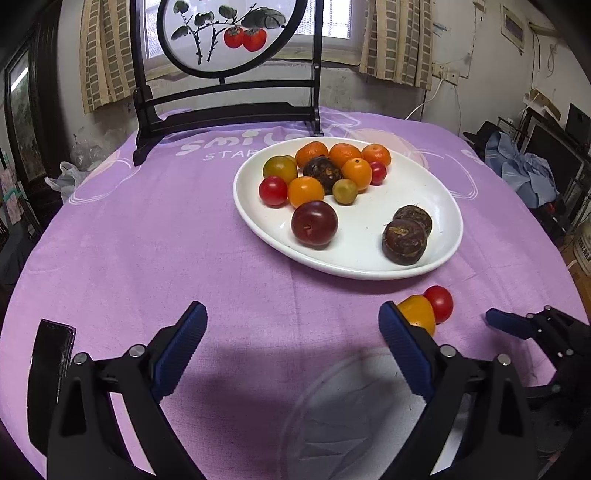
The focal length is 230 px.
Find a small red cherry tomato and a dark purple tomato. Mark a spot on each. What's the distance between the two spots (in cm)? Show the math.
Small red cherry tomato: at (273, 187), depth: about 22.1 cm
Dark purple tomato: at (314, 222), depth: about 17.9 cm
Gap across the image: about 5.3 cm
Depth gap = 22.1 - 17.9 = 4.2 cm
Straight-line distance = sqrt(gap across the image^2 + depth gap^2) = sqrt(5.3^2 + 4.2^2) = 6.8 cm
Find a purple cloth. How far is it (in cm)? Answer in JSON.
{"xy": [144, 240], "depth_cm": 20.5}
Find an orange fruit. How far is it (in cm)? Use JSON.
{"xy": [355, 169], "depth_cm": 24.1}
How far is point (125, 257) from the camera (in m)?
0.189
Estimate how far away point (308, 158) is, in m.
0.264
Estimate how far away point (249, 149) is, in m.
0.327
